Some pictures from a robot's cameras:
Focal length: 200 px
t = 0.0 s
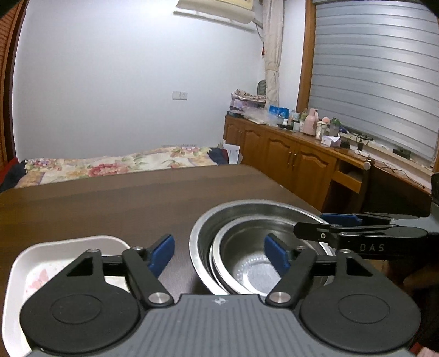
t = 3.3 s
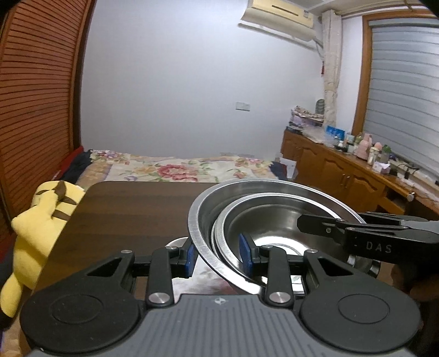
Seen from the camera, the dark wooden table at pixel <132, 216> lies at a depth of 0.4 m.
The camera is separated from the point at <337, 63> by 1.7 m.
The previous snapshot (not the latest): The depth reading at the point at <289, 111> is 1.9 m.
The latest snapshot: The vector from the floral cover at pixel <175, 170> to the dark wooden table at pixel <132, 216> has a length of 0.9 m.
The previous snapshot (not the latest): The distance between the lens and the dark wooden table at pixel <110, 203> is 0.3 m.
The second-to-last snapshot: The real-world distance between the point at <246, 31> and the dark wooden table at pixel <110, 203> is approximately 2.5 m.
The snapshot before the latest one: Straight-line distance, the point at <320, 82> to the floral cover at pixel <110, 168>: 1.9 m.
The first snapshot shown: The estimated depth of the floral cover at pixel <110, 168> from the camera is 1.1 m.
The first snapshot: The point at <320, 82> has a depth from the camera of 1.6 m.
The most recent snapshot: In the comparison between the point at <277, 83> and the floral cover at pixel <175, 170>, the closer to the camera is the floral cover at pixel <175, 170>.
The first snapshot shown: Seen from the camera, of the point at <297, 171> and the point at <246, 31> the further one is the point at <246, 31>.
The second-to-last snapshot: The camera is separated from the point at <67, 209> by 0.3 m.
